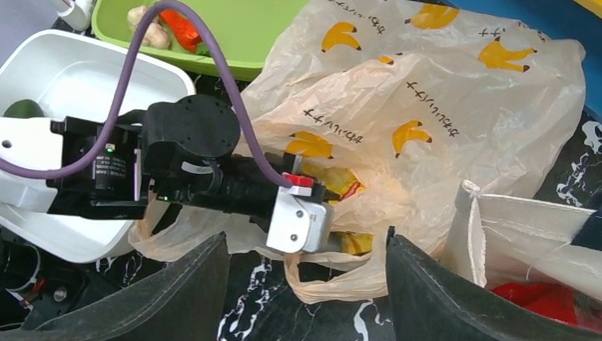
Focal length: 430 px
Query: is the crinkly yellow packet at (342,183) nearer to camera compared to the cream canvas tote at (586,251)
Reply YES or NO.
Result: NO.
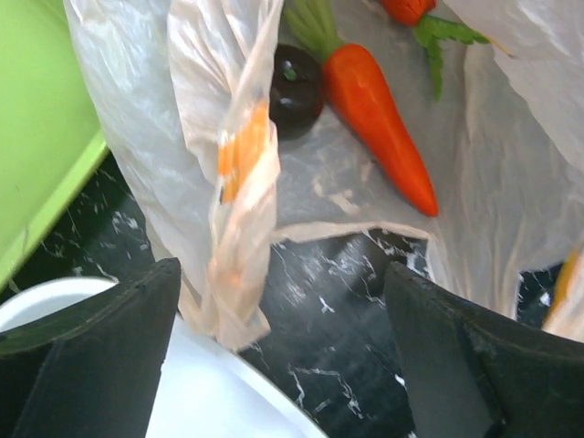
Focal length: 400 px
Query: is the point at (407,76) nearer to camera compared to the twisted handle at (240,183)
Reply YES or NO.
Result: NO.
